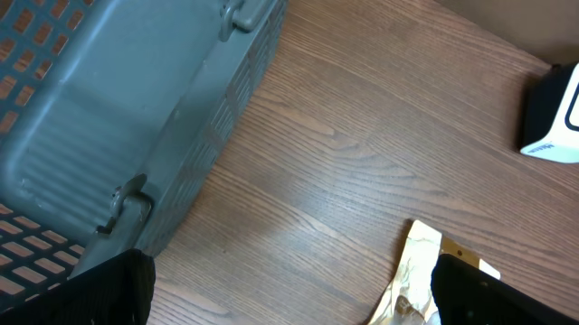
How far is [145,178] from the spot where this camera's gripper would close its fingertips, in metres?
0.162

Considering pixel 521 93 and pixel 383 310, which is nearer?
pixel 383 310

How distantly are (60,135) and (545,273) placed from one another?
0.702m

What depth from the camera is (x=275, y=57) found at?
423 mm

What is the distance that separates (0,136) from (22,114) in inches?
1.37

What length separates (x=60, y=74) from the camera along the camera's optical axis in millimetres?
386

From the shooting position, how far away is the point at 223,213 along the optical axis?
399 mm

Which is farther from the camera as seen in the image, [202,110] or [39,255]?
[39,255]

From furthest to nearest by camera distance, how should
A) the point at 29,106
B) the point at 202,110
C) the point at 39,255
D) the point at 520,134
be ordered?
the point at 520,134 → the point at 29,106 → the point at 39,255 → the point at 202,110

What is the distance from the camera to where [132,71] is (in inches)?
15.77

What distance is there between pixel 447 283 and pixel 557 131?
0.415m

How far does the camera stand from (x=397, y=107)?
1.404ft

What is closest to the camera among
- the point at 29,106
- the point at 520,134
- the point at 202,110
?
the point at 202,110

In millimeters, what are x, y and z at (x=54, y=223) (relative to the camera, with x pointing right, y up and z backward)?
(-296, -75, -363)

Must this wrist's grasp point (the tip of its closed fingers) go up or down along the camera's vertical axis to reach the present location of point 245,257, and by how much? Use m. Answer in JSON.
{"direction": "down", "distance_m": 0.094}

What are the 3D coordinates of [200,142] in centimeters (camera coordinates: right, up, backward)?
(-7.4, 1.7, -24.0)

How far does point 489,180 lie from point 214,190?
39.6 centimetres

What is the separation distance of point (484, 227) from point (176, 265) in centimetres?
43.5

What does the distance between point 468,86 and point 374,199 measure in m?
0.224

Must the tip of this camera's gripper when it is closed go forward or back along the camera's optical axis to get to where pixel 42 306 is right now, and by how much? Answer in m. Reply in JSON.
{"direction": "back", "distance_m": 0.036}

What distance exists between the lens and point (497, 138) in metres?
0.433

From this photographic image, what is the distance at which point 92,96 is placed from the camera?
393 mm

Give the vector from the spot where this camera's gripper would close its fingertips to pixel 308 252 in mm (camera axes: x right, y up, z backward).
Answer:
(26, -88, -307)

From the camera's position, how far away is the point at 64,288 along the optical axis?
67mm

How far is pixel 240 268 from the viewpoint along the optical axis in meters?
0.395

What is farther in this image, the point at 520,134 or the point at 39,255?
the point at 520,134

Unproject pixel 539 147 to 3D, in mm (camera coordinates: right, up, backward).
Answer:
(341, 22, -398)
